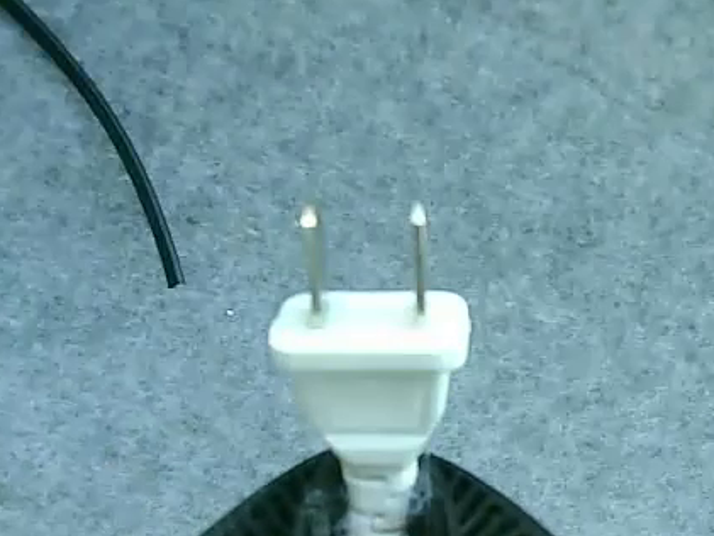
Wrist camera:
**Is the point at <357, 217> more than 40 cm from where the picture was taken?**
No

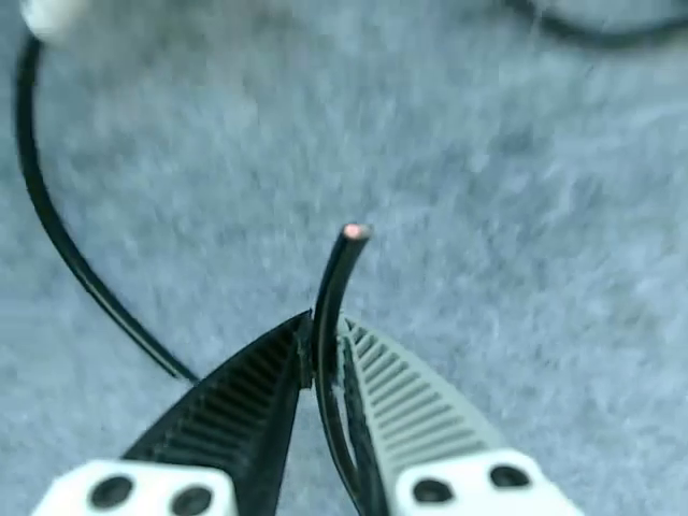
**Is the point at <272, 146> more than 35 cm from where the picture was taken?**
No

